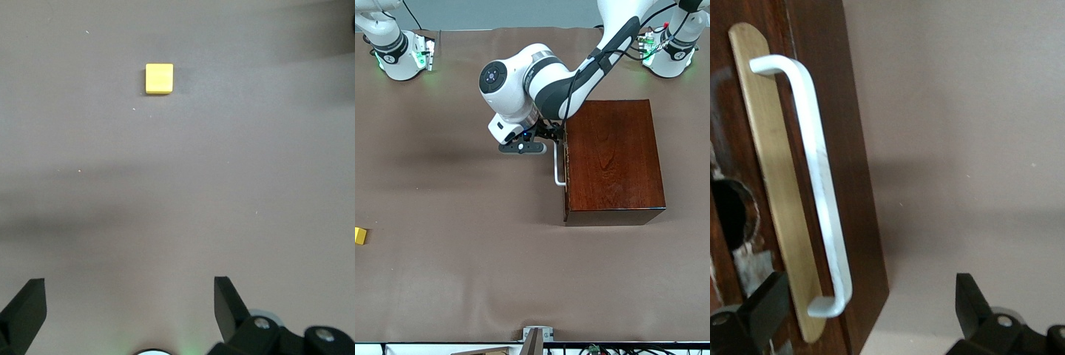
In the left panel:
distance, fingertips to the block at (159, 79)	17.2 inches
